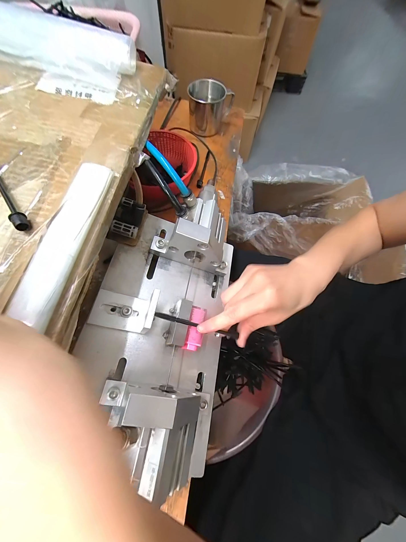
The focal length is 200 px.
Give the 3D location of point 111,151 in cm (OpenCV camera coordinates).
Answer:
(-9.0, -11.7, 19.7)

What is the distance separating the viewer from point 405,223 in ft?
0.821

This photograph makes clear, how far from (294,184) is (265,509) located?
0.904m

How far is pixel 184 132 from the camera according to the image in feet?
1.358

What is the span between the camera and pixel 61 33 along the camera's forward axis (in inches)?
8.98

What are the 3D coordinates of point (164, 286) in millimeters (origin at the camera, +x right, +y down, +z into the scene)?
(-49, 20, 255)

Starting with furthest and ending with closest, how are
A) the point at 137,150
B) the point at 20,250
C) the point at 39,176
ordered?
the point at 137,150 → the point at 39,176 → the point at 20,250

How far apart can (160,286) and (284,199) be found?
34.40 inches

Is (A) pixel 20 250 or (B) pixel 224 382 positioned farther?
(B) pixel 224 382

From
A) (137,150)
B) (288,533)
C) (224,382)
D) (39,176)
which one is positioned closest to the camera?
(39,176)

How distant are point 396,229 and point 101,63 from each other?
1.358 ft

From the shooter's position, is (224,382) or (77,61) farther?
(224,382)

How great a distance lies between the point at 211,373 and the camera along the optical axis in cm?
23.9

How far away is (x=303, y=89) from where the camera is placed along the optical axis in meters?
1.796

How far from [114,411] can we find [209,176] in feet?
1.239

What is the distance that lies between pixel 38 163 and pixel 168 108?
1.335 feet

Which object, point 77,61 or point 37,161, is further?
point 77,61

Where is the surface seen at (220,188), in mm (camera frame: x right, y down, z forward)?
(32, -154, 378)

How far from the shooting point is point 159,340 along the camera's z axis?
231mm

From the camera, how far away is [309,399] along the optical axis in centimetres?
35.6

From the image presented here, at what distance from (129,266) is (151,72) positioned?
0.809 feet

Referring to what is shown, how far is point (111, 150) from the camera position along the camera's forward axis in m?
0.198

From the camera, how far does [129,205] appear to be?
25.2cm
